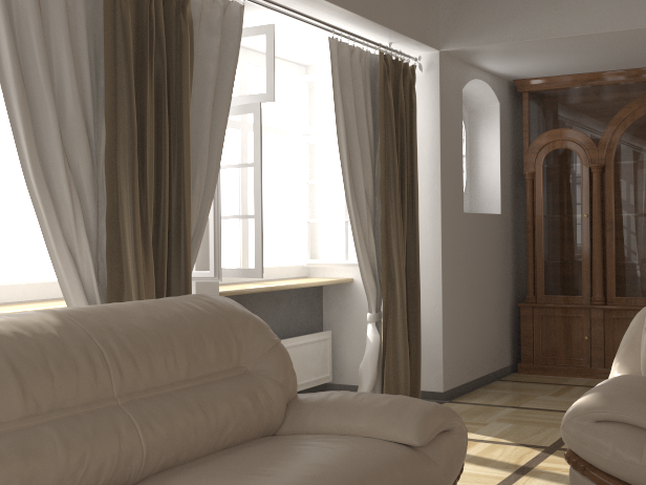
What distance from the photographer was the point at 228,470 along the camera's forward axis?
2.48 metres

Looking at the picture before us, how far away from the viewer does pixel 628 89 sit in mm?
6902

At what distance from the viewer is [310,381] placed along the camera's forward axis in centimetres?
616

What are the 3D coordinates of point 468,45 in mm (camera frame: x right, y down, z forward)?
(939, -1271, 5994)

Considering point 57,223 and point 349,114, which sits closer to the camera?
point 57,223

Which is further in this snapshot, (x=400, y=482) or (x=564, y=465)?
(x=564, y=465)

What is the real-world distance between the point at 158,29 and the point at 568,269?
436 cm

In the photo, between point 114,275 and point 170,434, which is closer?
point 170,434

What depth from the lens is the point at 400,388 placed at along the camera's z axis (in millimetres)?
5639

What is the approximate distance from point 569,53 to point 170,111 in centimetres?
337

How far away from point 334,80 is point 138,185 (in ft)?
6.18

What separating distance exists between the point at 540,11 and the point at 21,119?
3640 mm

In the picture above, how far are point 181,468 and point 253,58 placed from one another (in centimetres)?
386

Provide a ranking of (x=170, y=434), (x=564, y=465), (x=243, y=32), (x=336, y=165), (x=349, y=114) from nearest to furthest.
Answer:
(x=170, y=434)
(x=564, y=465)
(x=243, y=32)
(x=349, y=114)
(x=336, y=165)

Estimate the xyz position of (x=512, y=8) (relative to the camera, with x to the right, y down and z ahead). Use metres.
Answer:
(1.19, -1.47, 5.85)

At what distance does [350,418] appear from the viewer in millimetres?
2983

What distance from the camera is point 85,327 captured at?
2.56 meters

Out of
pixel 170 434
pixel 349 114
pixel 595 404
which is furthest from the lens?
pixel 349 114

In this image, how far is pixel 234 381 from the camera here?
2.93 metres

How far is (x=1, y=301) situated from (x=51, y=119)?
4.03 feet

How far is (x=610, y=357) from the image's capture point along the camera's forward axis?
6945 millimetres

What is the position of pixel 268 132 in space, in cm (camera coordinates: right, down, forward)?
(-36, -73, 615)

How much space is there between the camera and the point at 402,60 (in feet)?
19.2
